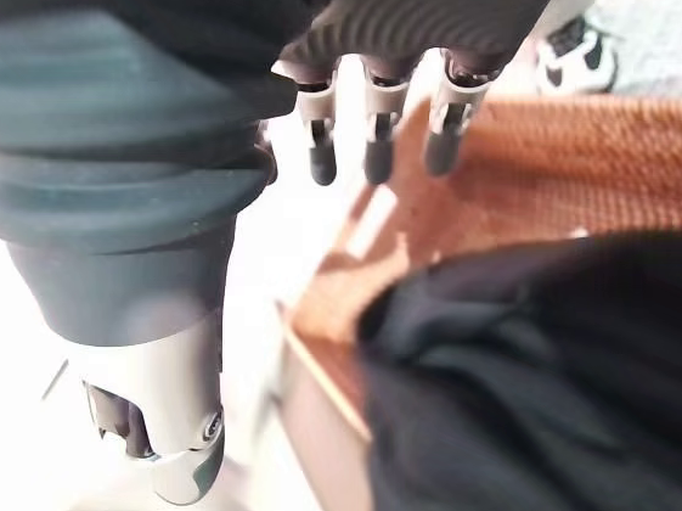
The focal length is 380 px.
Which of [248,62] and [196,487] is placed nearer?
[248,62]

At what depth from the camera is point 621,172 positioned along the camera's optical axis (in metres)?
0.314

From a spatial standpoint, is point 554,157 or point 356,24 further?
point 554,157

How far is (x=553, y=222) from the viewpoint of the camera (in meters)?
0.387

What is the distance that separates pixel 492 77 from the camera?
5.38 inches

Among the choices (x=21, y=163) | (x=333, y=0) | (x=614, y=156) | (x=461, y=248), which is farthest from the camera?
(x=461, y=248)

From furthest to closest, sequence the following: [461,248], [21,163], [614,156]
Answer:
[461,248] > [614,156] > [21,163]

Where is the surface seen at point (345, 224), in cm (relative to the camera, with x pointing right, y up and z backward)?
(0.6, 3.4, -43.2)

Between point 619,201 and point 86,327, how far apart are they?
1.309ft

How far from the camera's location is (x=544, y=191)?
15.69 inches

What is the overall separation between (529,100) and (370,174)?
7.97 inches

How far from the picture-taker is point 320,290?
42.9cm

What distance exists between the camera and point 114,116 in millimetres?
47

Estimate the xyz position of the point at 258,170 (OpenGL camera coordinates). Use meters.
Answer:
(-0.014, 0.015, -0.067)

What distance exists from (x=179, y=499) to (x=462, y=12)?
0.416ft

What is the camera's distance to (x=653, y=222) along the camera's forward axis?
1.066ft

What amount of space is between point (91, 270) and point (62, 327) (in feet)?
0.046

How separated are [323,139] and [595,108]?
21.9cm

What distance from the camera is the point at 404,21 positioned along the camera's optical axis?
3.56 inches

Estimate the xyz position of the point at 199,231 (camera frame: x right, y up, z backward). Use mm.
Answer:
(-22, 4, -60)

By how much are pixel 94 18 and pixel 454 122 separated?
0.459 ft

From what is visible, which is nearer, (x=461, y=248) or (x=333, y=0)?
(x=333, y=0)

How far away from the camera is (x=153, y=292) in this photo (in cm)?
6.2
